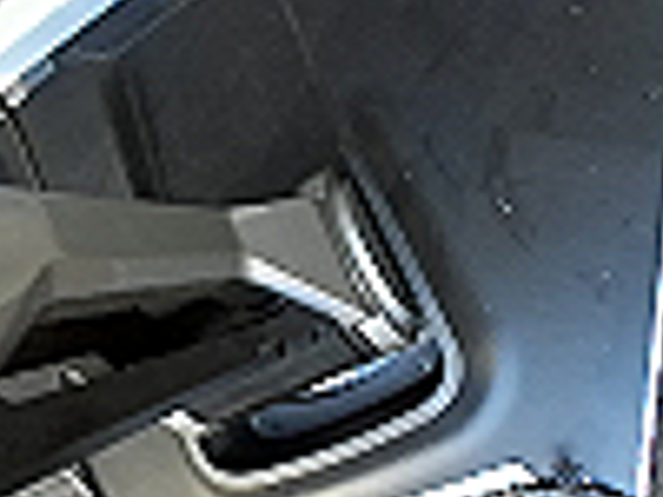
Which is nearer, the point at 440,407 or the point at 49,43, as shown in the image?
the point at 440,407

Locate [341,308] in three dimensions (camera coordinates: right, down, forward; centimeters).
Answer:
(0.5, 3.2, 30.6)

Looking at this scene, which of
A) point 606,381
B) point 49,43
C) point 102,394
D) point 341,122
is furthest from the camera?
point 49,43

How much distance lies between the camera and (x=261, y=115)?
503mm

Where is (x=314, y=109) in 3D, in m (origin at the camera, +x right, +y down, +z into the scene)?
(-0.014, -0.114, 0.482)

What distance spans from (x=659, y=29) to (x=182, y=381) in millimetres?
361

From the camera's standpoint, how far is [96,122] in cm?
53.2

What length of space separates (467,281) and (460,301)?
0.014 m

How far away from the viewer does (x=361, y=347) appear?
35.4 cm

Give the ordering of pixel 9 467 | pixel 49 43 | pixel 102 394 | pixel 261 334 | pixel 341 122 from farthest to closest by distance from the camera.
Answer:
pixel 49 43
pixel 341 122
pixel 261 334
pixel 102 394
pixel 9 467

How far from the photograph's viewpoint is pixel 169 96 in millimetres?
552

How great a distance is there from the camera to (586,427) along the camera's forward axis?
0.363 meters

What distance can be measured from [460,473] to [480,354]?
0.268 feet

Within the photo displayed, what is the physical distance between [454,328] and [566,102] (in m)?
0.167

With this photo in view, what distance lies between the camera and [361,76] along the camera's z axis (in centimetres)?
44.3

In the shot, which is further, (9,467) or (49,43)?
(49,43)

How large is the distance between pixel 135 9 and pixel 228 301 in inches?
27.83

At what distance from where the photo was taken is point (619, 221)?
36.9 cm

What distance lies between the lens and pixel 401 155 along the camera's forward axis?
16.70 inches

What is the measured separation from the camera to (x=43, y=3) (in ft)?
2.627

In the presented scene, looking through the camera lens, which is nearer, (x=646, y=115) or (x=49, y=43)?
(x=646, y=115)

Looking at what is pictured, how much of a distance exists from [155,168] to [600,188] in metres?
0.374

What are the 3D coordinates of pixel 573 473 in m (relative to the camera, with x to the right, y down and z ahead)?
(0.153, 0.143, 0.362)
